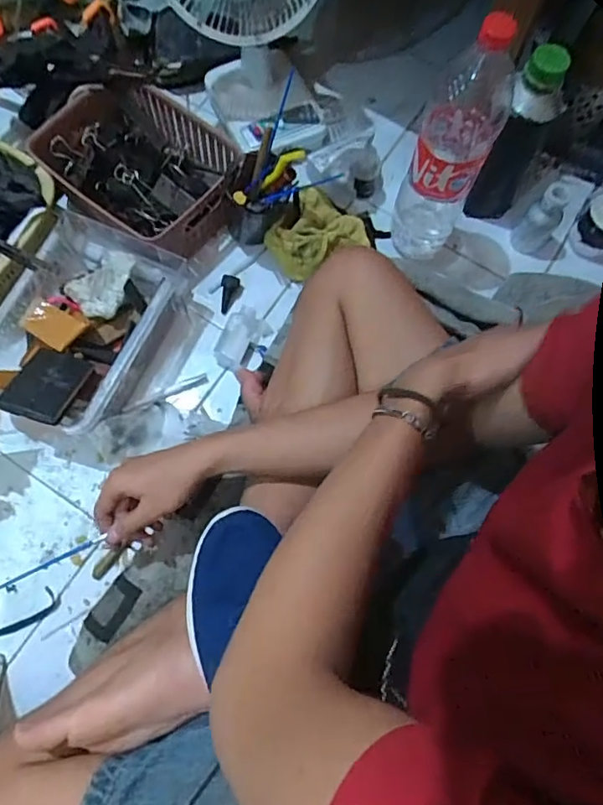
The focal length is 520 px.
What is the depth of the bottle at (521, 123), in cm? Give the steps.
Opposite edges: (559, 45), (488, 219)
Real size ≈ 24.9 cm
Size in the image = √((559 − 488)² + (219 − 45)²) = 188 px
Depth = focal length × real size / size in the image = 520 × 24.9 / 188 = 68.9 cm
